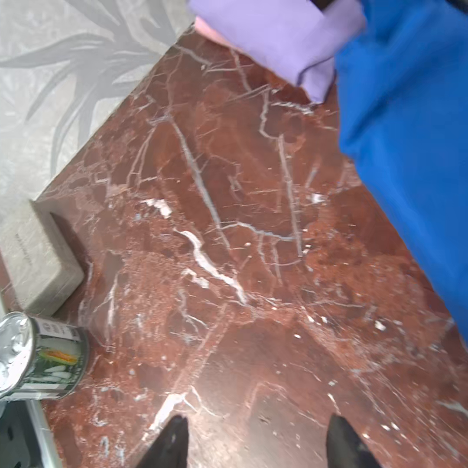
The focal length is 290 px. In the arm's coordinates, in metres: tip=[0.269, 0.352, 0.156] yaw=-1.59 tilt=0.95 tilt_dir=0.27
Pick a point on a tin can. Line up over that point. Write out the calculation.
Tin can: at (28, 355)
Spot straight below the gripper: (322, 412)
Offset right in the image ≈ -0.247 m
Offset up in the image ≈ 0.044 m
Image right, in the arm's axes = (cos(yaw), sin(yaw)) = (cos(-1.59), sin(-1.59)) = (-0.019, -1.000)
Image up, in the arm's axes = (-sin(yaw), cos(yaw)) = (1.000, -0.019)
Move = offset right × image right + offset up × image up = -0.247 × (-0.019, -1.000) + 0.044 × (1.000, -0.019) = (0.049, 0.246) m
Goal = tip + move = (0.269, 0.352) + (0.049, 0.246) = (0.318, 0.598) m
Distance to move = √(0.049² + 0.246²) = 0.251 m
Lined up to begin with (within 0.02 m)? 0.251 ≥ 0.02, so no
